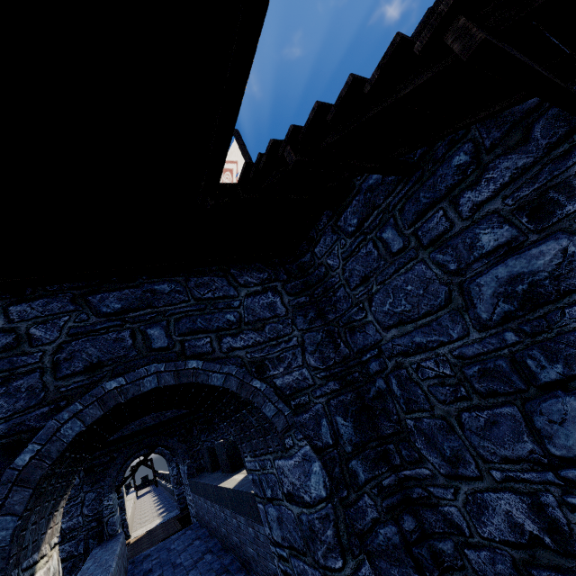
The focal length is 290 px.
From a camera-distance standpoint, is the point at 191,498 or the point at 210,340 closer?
the point at 210,340

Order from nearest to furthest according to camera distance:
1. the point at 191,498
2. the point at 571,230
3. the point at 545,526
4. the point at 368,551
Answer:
the point at 571,230
the point at 545,526
the point at 368,551
the point at 191,498

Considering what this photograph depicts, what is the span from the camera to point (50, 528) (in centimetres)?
368

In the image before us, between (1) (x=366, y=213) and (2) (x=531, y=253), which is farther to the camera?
(1) (x=366, y=213)

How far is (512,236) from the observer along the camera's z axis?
2.73 m

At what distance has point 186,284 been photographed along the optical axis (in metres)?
4.56

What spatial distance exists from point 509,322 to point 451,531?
118 inches

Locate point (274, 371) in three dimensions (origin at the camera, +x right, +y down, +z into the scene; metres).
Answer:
(-0.20, 1.28, 4.44)

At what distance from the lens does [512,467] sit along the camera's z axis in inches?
120

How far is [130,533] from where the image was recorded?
1702 centimetres

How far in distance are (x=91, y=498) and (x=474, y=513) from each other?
46.0 ft

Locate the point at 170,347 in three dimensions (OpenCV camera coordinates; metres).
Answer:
(-1.63, 0.83, 3.99)

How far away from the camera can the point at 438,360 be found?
3557 millimetres

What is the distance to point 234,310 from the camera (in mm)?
4672

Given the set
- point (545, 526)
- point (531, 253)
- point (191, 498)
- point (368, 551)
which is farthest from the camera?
point (191, 498)

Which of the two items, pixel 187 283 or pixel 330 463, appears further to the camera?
pixel 187 283

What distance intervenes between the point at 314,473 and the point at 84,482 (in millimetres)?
12824

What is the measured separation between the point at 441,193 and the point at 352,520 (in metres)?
4.28

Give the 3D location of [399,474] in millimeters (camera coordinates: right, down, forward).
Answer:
(1642, 2758, 4254)

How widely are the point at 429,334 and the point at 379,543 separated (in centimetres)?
288

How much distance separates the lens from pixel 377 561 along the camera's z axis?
3721 mm

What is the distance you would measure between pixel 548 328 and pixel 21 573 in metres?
5.45

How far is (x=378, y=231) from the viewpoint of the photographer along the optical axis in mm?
4023
